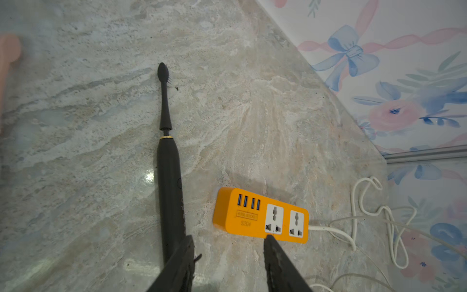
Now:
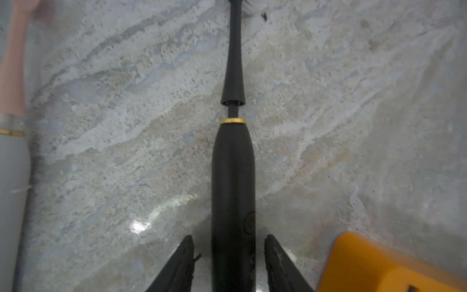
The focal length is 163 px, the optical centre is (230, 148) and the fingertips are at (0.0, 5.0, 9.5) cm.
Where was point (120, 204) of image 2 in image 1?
[88, 193]
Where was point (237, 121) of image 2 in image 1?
[169, 137]
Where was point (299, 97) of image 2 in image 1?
[196, 127]
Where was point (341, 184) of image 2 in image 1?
[218, 166]
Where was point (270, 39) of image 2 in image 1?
[180, 99]
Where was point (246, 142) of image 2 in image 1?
[175, 147]
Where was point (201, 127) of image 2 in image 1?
[146, 141]
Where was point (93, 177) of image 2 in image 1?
[63, 177]
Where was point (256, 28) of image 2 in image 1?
[173, 93]
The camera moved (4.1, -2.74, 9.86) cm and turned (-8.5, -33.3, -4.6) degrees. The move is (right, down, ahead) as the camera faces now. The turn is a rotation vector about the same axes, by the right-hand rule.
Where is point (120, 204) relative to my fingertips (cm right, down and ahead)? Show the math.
Match in image 1: (88, 193)
Lens distortion: small
With the camera's turn undone = (88, 193) rotated by (8.5, 33.3, 4.6) degrees = (208, 154)
Parallax in x = 208 - 120 = 88 px
Pixels from centre = 208 - 230 = -22 px
Depth = (focal length · move right - pixels from centre · move ahead) / parallax = (163 · 4.1 - (-22) · 9.86) / 88 = (668.3 - (-216.92)) / 88 = 885.22 / 88 = 10.1 cm
Right of the camera ≈ -6.8 cm
Down from the camera ≈ 3.2 cm
From the fingertips = (right, down, depth) - fingertips = (-6.8, 3.2, 10.1) - (0.0, 5.0, 9.5) = (-6.8, -1.8, 0.6) cm
Between the fingers? no
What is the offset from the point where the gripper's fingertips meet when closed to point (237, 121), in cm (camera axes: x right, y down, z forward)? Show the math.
Match in image 1: (169, 137)
Lens distortion: small
With the camera's turn undone = (169, 137) rotated by (8.5, 33.3, 4.6) degrees = (269, 112)
Parallax in x = 269 - 237 = 32 px
Pixels from centre = 269 - 230 = 39 px
Depth = (focal length · move right - pixels from centre · move ahead) / parallax = (163 · 4.1 - 39 · 9.86) / 32 = (668.3 - 384.54) / 32 = 283.76 / 32 = 8.9 cm
Right of the camera = (x - centre x) · depth / focal length = (237 - 230) · 8.9 / 163 = 0.4 cm
Down from the camera = (y - centre y) · depth / focal length = (121 - 148) · 8.9 / 163 = -1.5 cm
From the fingertips = (right, down, depth) - fingertips = (0.4, -1.5, 8.9) - (0.0, 5.0, 9.5) = (0.4, -6.5, -0.6) cm
Between the fingers? no
